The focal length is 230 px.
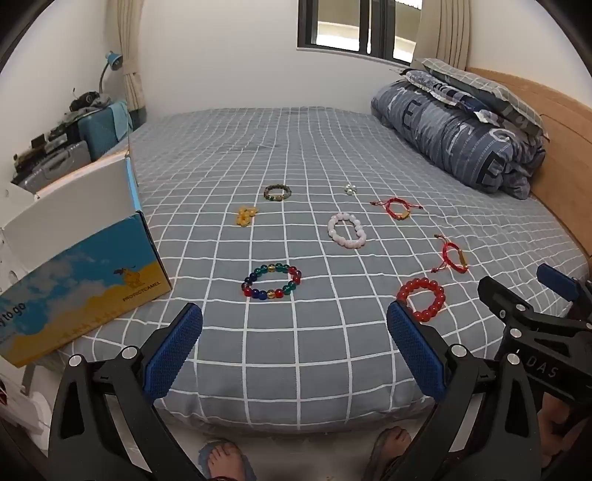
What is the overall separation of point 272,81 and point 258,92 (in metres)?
0.10

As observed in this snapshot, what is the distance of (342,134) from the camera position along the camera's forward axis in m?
0.91

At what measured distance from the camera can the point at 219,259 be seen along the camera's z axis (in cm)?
29.3

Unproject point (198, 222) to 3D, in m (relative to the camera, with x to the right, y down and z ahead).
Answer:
(-0.161, -0.035, 0.356)

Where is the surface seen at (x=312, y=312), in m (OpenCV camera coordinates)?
(0.019, 0.073, 0.233)

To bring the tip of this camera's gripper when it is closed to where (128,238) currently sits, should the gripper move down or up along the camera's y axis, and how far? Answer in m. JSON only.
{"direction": "up", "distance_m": 0.039}

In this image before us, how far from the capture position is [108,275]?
0.584ft

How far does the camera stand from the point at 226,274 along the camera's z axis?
276 mm

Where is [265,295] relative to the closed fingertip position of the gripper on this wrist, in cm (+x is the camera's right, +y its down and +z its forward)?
(-3.2, 2.4, 11.6)

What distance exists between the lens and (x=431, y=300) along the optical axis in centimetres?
24.7

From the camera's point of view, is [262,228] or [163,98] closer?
[262,228]

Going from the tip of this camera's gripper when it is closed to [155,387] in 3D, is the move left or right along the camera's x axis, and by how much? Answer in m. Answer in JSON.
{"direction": "left", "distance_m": 0.047}

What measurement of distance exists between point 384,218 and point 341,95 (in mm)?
1087

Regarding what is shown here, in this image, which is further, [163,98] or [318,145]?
[163,98]

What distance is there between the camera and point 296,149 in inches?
28.64

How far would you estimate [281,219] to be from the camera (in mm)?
367

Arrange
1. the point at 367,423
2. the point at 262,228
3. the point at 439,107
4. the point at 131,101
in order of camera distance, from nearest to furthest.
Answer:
1. the point at 367,423
2. the point at 262,228
3. the point at 439,107
4. the point at 131,101

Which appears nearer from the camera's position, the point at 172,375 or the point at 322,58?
the point at 172,375

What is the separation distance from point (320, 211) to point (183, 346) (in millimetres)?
339

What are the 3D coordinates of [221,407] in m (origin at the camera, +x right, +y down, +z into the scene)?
(-0.066, 0.148, 0.158)

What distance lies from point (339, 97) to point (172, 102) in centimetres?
100.5

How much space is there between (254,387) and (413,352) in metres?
0.15

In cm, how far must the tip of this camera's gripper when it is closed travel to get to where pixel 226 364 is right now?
11.5

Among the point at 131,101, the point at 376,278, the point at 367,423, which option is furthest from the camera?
the point at 131,101

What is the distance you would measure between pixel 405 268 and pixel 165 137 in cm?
110.2

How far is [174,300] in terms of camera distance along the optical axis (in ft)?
0.77

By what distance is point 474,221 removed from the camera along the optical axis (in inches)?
15.63
